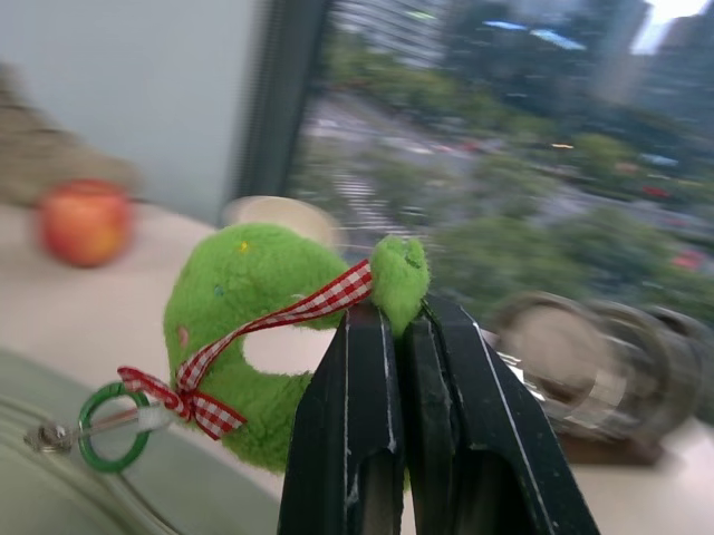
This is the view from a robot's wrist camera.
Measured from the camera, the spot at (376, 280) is 0.092 m away.
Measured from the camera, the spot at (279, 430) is 0.101 m away.
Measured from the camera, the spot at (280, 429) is 0.100 m away.
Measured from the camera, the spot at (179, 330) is 0.124 m away.
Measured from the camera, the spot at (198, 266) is 0.128 m away.
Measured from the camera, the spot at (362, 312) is 0.084 m away.
